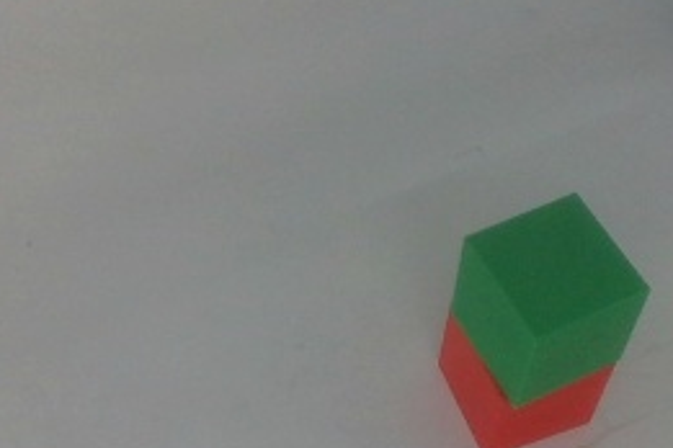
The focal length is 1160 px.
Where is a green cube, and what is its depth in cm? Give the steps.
Location: (550, 289)
Edge pixels: (501, 222), (595, 370)
Span in pixels = √((595 − 501)² + (370 − 222)²) = 175 px
True span ≈ 6.7 cm
Distance = focal length × true span ÷ span in pixels = 1160 × 6.7 ÷ 175 = 44.4 cm
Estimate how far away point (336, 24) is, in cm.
63.4
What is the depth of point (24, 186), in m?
0.559
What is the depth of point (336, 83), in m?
0.610
